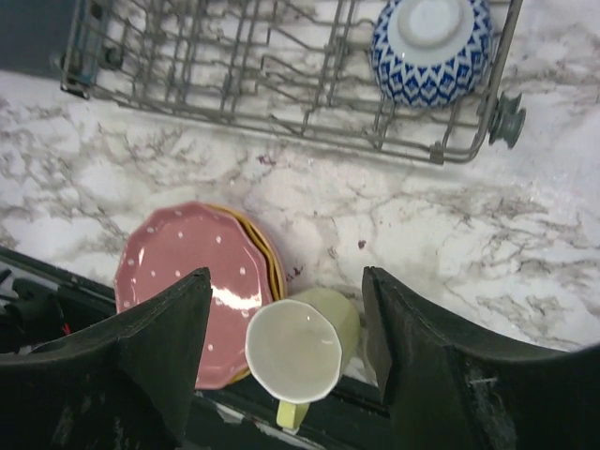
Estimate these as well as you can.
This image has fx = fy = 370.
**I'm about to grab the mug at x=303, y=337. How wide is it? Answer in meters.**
About 0.113 m, judging by the image.

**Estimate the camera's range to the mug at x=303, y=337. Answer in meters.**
I'd estimate 0.350 m.

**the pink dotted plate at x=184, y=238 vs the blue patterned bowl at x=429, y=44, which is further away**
Farther: the pink dotted plate

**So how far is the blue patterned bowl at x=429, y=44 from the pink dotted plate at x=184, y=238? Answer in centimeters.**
About 30.6 cm apart.

